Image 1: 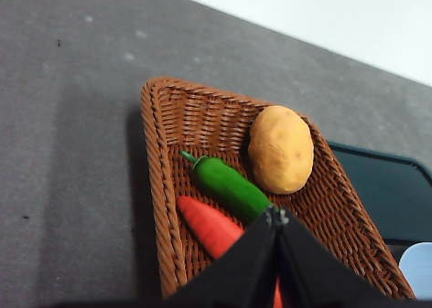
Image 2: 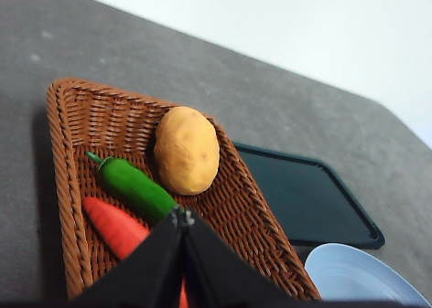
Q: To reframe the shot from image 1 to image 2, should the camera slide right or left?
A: Right.
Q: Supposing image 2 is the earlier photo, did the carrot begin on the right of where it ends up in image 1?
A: No.
